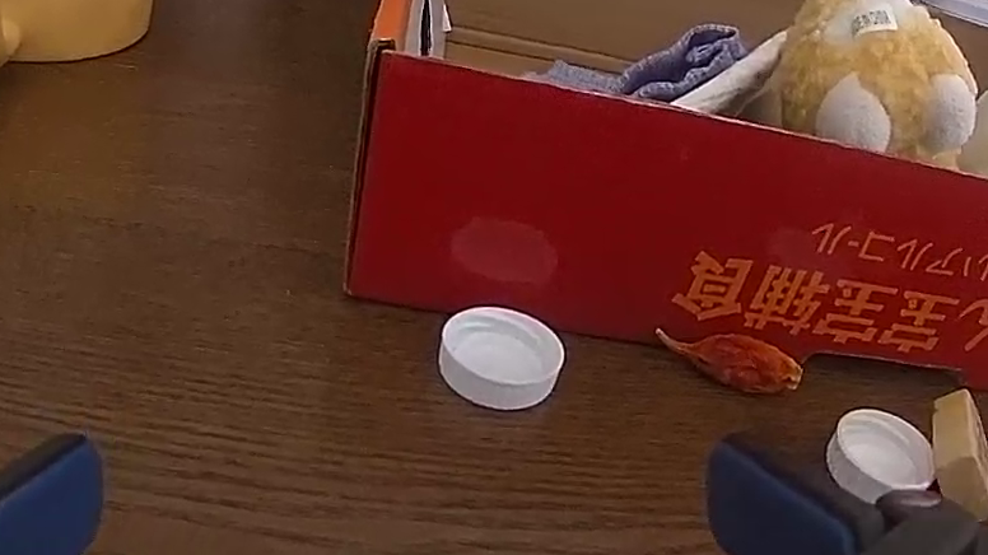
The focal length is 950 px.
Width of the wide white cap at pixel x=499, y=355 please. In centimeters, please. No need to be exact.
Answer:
3 centimetres.
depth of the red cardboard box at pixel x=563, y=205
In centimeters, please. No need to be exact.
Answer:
23 centimetres.
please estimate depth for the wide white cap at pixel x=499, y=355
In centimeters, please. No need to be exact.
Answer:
22 centimetres.
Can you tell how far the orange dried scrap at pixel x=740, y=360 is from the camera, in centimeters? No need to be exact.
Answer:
24 centimetres.
